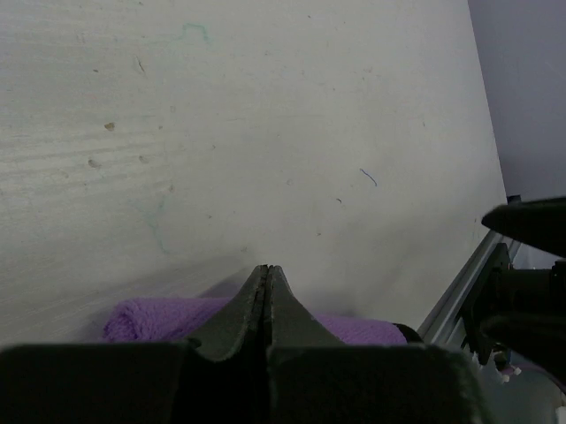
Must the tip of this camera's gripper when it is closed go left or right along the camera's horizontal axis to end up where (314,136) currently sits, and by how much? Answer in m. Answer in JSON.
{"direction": "right", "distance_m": 0.024}

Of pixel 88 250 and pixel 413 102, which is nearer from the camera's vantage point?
pixel 88 250

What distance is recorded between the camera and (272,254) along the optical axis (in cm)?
17.5

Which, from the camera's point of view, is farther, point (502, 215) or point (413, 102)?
point (413, 102)

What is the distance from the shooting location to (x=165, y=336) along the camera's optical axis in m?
0.12

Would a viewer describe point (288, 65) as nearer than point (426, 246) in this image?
Yes

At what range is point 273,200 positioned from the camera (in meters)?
0.18

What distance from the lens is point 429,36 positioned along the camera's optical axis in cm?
38.9

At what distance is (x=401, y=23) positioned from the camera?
0.33 meters

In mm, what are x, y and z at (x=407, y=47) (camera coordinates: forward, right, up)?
(337, 117, 166)

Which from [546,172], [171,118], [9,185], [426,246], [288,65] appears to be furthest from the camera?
[546,172]

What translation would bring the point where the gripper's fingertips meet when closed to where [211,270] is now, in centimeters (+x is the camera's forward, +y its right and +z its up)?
(0.0, -2.5, 0.0)

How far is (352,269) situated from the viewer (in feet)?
0.74

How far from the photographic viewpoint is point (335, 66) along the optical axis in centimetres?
23.9

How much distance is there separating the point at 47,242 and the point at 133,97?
0.06 metres

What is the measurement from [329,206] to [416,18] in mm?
277

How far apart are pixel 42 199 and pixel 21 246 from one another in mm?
16

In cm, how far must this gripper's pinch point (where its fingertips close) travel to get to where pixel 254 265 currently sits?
1.9

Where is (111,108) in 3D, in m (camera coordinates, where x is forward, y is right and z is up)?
(0.125, -0.065, 0.039)

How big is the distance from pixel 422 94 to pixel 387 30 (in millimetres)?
77

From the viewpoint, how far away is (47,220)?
107 millimetres

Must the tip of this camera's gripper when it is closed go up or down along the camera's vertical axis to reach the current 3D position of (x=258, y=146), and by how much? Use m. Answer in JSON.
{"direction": "up", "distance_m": 0.060}

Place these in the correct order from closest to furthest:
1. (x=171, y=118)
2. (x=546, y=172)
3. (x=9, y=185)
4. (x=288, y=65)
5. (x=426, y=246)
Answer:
(x=9, y=185) < (x=171, y=118) < (x=288, y=65) < (x=426, y=246) < (x=546, y=172)

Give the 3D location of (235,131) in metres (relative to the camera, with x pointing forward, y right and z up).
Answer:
(0.167, -0.026, 0.041)

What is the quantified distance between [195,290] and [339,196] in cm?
11.7

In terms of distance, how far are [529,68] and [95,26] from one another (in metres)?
0.66

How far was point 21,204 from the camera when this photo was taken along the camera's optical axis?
0.337ft
